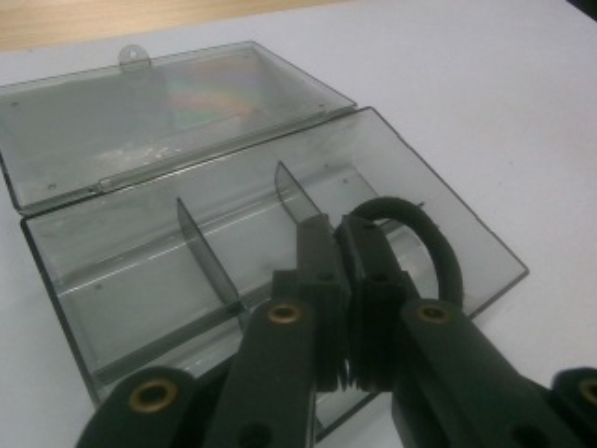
Q: depth of the lid at pixel (144,112)
a: 10 in b: 5 in
A: a: 10 in
Q: depth of point (523,133)
a: 52 in b: 13 in c: 104 in d: 26 in
A: b: 13 in
Q: depth of point (541,262)
a: 99 in b: 10 in c: 46 in d: 22 in
A: b: 10 in
Q: depth of point (168,68)
a: 11 in b: 4 in c: 7 in
A: a: 11 in
Q: depth of point (527,370)
a: 8 in b: 16 in
A: a: 8 in
Q: depth of point (411,430)
a: 3 in b: 1 in
A: a: 3 in
Q: dist point (581,219) to the lid at pixel (144,112)?
a: 22 in b: 12 in
A: b: 12 in
Q: does point (254,73) sit further than 20 in away from the lens
a: Yes b: No
A: b: No
